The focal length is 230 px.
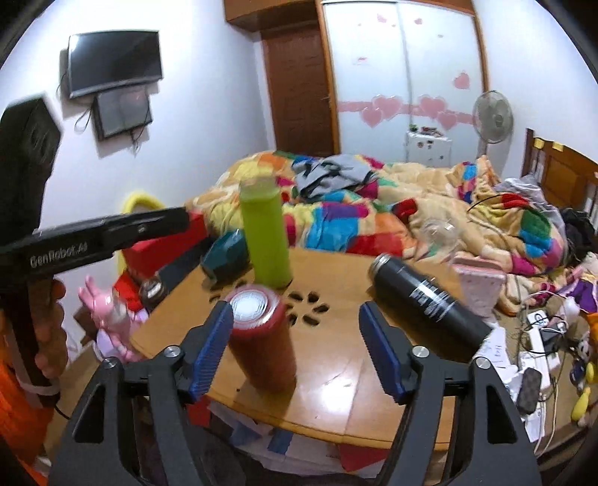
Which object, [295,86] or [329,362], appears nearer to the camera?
[329,362]

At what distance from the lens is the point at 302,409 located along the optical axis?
21.0 centimetres

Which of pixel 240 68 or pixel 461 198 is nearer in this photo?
pixel 461 198

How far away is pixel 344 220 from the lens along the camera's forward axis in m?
0.635

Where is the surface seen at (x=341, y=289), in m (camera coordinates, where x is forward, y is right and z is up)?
(0.371, 0.077, -0.068)

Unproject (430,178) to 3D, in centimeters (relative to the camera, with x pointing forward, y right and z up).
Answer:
(90.9, 63.8, 32.8)

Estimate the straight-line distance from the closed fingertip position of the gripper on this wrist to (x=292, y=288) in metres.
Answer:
0.257

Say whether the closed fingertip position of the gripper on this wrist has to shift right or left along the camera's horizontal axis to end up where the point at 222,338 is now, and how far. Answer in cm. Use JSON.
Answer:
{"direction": "left", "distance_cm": 3.4}

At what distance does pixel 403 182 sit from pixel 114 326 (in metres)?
1.099

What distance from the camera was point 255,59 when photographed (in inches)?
85.35

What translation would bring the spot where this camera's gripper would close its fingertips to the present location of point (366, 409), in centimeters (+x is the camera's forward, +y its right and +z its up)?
(7.2, 8.0, -14.2)

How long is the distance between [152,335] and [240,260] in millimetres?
213

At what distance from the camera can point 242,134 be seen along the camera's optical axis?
7.397 ft

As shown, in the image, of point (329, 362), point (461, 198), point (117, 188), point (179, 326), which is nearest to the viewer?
point (329, 362)

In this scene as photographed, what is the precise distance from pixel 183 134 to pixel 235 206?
126.2 cm

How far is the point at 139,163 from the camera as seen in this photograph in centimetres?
117.1

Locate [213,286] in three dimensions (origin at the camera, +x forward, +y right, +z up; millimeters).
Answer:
(405, -149, -71)

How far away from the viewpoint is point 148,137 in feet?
3.894

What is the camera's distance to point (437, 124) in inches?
62.51

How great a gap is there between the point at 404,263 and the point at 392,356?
0.268 metres

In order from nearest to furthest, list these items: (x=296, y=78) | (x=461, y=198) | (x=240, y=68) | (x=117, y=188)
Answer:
(x=461, y=198) → (x=117, y=188) → (x=240, y=68) → (x=296, y=78)

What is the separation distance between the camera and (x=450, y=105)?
1427 mm

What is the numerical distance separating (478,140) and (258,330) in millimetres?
2449

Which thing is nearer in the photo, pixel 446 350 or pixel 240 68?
pixel 446 350

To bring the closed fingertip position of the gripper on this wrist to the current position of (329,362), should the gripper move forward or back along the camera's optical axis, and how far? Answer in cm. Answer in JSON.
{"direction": "forward", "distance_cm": 13.1}

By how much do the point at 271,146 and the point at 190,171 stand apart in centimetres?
154.4

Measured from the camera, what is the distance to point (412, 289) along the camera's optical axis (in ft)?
0.896
